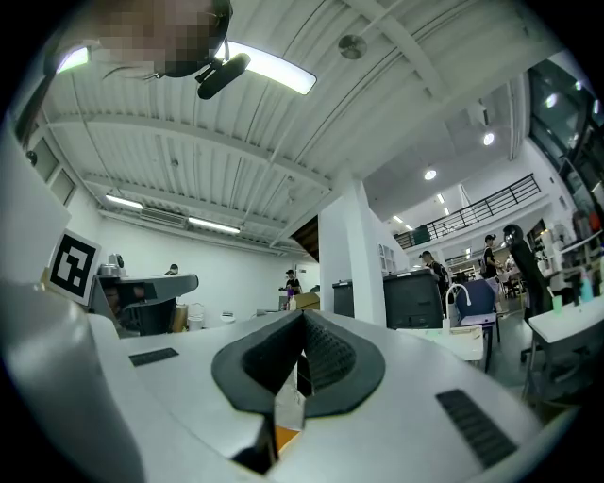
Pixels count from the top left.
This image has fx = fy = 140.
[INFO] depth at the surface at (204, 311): 3.061 m
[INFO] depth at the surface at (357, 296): 1.268 m
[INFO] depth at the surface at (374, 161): 1.542 m
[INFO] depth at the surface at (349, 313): 1.598 m
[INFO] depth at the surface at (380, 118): 1.206 m
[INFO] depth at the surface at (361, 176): 1.791 m
